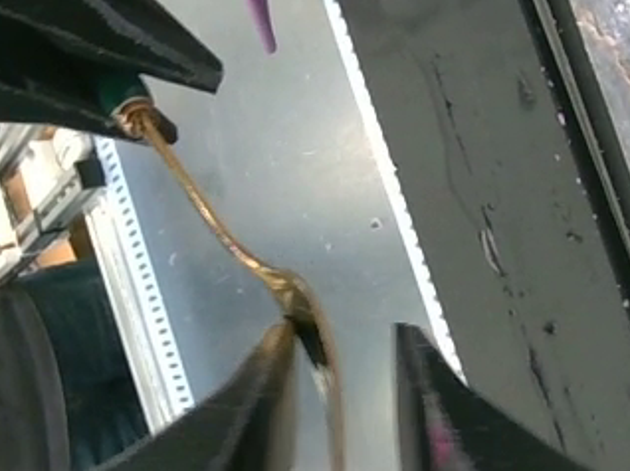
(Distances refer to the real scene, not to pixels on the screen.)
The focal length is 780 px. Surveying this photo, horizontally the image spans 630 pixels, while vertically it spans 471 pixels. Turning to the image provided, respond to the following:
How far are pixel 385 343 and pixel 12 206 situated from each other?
663 mm

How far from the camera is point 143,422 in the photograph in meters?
1.109

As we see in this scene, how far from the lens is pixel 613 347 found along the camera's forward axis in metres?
0.359

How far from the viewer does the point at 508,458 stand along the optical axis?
8.3 centimetres

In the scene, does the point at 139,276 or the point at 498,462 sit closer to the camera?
the point at 498,462

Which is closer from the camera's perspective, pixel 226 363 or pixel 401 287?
pixel 401 287

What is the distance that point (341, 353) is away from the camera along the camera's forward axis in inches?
20.79

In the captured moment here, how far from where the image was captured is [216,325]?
0.659 m

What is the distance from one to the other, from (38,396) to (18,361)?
0.055 metres

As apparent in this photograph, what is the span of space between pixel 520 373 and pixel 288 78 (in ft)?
0.795

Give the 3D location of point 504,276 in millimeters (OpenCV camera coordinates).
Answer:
(99, 21, 400)

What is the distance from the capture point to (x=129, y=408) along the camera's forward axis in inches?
43.65

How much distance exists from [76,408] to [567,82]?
90.5 cm

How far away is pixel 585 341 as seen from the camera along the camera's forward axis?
0.370 metres

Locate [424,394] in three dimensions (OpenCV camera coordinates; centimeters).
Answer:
(1.5, 2.2, 10.6)

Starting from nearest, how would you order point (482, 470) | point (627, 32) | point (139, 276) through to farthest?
1. point (482, 470)
2. point (627, 32)
3. point (139, 276)

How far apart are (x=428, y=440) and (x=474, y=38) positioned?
32.4 cm

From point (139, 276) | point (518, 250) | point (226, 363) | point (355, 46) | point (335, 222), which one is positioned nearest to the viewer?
point (518, 250)

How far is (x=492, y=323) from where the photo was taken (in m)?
0.412

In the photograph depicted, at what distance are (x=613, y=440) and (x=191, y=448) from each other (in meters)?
0.331

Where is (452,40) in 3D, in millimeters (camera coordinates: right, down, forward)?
(71, -100, 396)

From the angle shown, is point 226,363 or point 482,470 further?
point 226,363

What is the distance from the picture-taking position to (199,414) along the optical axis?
100mm
